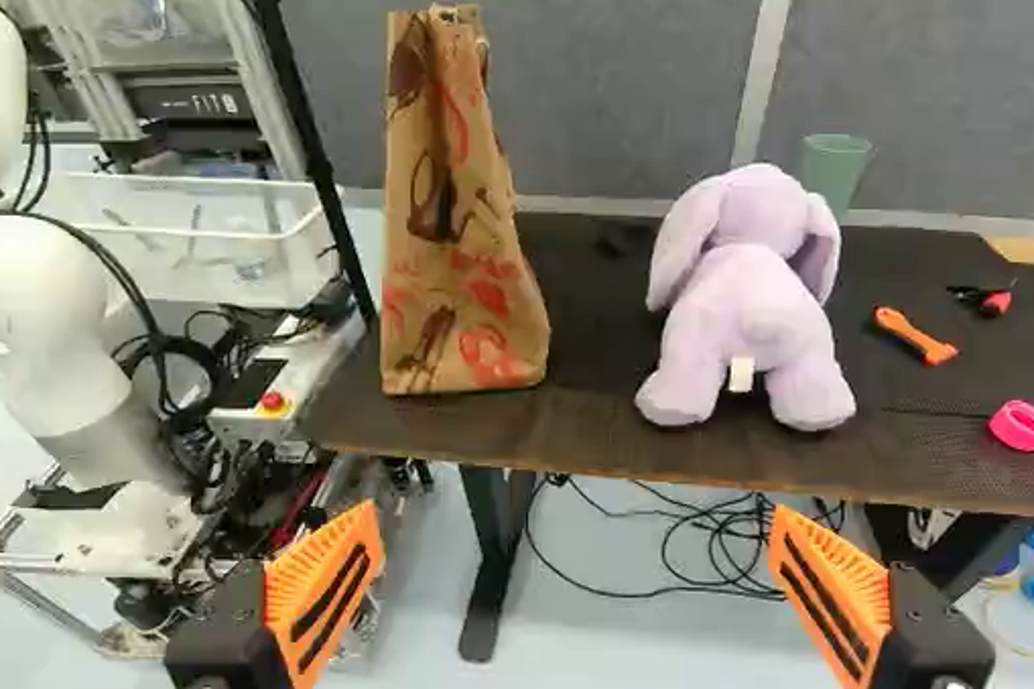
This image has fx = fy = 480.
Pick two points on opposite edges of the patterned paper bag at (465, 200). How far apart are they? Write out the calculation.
Real size: about 32.7 cm
Edge pixels: (465, 5), (465, 391)
Size in pixels = 391 - 5 = 386 px
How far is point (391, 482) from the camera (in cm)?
105.3
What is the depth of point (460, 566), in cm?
109.6
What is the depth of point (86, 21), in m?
2.31
